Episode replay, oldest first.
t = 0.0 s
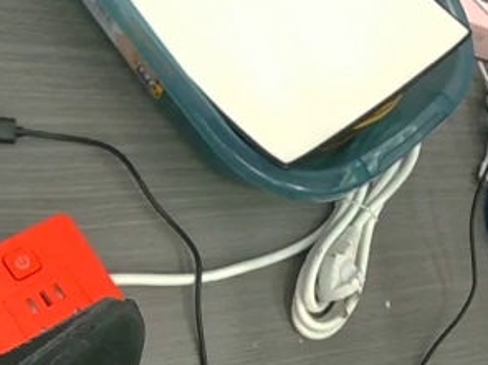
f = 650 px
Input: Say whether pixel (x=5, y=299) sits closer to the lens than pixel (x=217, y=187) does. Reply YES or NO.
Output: YES.
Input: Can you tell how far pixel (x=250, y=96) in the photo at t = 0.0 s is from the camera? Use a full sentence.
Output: In camera coordinates, pixel (x=250, y=96) in the photo at t = 0.0 s has a depth of 15.5 inches.
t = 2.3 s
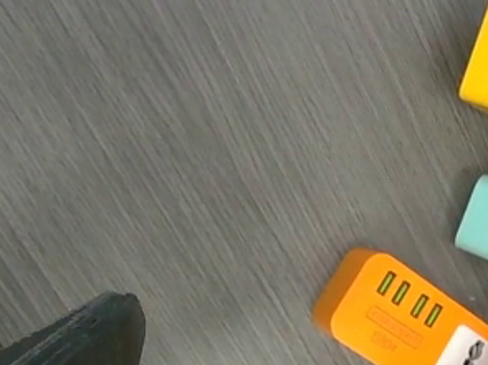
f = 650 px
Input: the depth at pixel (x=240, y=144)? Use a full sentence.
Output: The camera sees pixel (x=240, y=144) at a depth of 13.0 inches.
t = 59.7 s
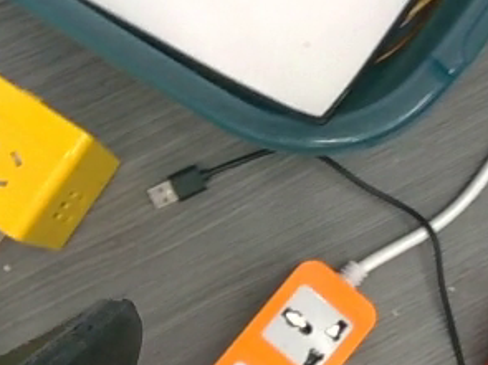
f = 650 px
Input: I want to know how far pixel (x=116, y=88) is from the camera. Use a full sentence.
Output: Pixel (x=116, y=88) sits 14.9 inches from the camera.
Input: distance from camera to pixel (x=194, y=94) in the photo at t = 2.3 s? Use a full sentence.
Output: In camera coordinates, pixel (x=194, y=94) in the photo at t = 2.3 s has a depth of 12.9 inches.
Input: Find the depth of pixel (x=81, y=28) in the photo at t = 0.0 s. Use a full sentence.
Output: Pixel (x=81, y=28) in the photo at t = 0.0 s has a depth from the camera of 17.9 inches.
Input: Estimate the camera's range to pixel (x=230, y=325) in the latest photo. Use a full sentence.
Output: The distance between the lens and pixel (x=230, y=325) in the latest photo is 13.8 inches.
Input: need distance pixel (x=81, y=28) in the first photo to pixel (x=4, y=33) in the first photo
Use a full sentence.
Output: The straight-line distance between pixel (x=81, y=28) in the first photo and pixel (x=4, y=33) in the first photo is 1.9 inches.
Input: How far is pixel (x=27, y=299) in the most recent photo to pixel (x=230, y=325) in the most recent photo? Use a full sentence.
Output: The Euclidean distance from pixel (x=27, y=299) in the most recent photo to pixel (x=230, y=325) in the most recent photo measures 4.3 inches.
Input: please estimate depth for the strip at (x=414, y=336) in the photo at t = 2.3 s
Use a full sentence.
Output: The photo places the strip at (x=414, y=336) in the photo at t = 2.3 s at a depth of 12.2 inches.
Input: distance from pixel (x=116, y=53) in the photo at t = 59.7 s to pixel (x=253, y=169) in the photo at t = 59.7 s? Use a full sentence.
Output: Taking depth into account, pixel (x=116, y=53) in the photo at t = 59.7 s and pixel (x=253, y=169) in the photo at t = 59.7 s are 4.1 inches apart.
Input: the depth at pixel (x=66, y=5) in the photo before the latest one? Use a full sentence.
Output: From where the picture was taken, pixel (x=66, y=5) in the photo before the latest one is about 12.5 inches away.
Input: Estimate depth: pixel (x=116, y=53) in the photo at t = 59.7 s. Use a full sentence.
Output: The camera depth at pixel (x=116, y=53) in the photo at t = 59.7 s is 11.7 inches.
